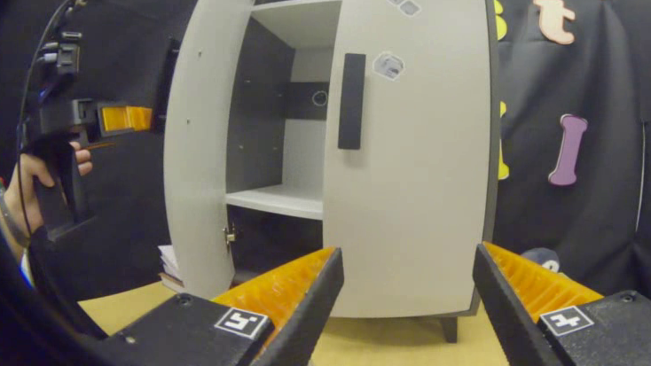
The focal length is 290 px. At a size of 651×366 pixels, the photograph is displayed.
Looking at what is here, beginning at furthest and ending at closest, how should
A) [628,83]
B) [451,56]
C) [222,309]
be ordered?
1. [628,83]
2. [451,56]
3. [222,309]

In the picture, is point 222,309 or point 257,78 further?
point 257,78

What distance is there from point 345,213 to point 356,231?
3.6 cm

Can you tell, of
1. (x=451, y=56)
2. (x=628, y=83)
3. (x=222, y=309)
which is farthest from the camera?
(x=628, y=83)

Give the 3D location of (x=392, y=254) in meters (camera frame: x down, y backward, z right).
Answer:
(0.128, -0.417, 0.096)

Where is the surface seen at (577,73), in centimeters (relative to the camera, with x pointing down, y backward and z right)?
(-44.0, -67.0, 92.7)

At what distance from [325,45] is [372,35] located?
1.305 ft

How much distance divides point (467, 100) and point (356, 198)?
0.787ft

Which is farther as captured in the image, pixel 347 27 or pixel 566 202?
pixel 566 202

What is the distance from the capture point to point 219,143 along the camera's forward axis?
540mm

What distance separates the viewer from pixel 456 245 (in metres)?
0.401

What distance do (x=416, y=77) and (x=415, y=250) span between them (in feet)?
0.986

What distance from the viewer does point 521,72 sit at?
2.493 feet

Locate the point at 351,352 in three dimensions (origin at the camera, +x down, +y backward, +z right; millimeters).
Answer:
(468, -577, 26)

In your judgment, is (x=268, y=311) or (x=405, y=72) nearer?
(x=268, y=311)

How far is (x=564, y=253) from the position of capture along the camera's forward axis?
80.5cm

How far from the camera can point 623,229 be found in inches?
25.53

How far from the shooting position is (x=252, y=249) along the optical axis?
705 millimetres

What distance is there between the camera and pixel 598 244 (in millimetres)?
723

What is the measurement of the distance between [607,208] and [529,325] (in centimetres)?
117.4

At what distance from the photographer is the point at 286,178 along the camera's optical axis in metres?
0.848

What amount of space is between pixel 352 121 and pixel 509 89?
0.770m

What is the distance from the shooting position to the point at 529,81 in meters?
0.750
